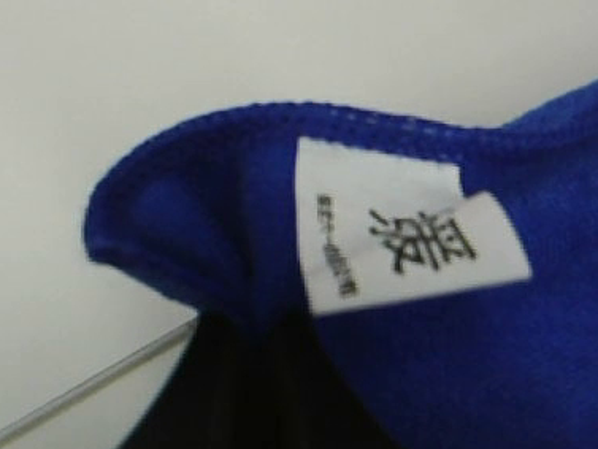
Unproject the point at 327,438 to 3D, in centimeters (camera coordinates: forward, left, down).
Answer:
(8.5, -0.3, 2.2)

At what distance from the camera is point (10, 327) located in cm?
21.6

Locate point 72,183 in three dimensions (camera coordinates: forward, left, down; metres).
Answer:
(0.239, 0.070, -0.013)

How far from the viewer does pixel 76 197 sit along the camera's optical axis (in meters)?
0.236

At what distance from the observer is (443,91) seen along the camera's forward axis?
0.247 m

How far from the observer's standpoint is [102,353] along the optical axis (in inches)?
8.27

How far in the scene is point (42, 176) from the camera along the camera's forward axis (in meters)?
0.241

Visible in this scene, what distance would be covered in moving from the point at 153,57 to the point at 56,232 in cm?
7.2

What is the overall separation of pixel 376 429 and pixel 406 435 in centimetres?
7.2

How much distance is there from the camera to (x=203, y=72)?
0.258m

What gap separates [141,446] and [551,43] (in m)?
0.213

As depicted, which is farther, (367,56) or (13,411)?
(367,56)

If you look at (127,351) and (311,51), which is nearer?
(127,351)

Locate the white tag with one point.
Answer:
[408,234]

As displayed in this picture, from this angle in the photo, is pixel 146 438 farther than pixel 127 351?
No

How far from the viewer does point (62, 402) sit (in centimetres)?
20.4

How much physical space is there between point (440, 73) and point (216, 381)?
0.177 meters

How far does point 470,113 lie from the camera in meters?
0.241
